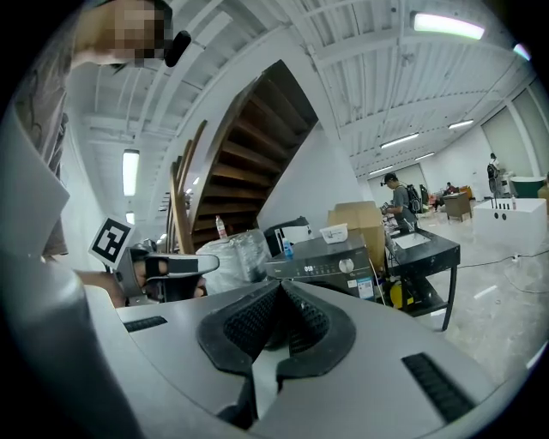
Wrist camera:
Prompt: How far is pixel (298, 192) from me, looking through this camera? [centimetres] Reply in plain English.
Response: The camera is separated from pixel (298, 192) by 208.8 centimetres.

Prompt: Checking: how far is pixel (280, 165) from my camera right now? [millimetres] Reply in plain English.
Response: Pixel (280, 165) is at a depth of 2094 millimetres.

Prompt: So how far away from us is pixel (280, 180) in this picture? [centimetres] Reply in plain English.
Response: The z-distance from the camera to pixel (280, 180) is 219.3 centimetres.

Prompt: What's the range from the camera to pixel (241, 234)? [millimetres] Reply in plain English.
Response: From where the picture was taken, pixel (241, 234) is about 1106 millimetres away.

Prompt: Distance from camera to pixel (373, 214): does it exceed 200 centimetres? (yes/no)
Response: no

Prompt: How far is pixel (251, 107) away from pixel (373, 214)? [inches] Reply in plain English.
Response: In the real scene, pixel (251, 107) and pixel (373, 214) are separated by 63.9 inches, point to point.

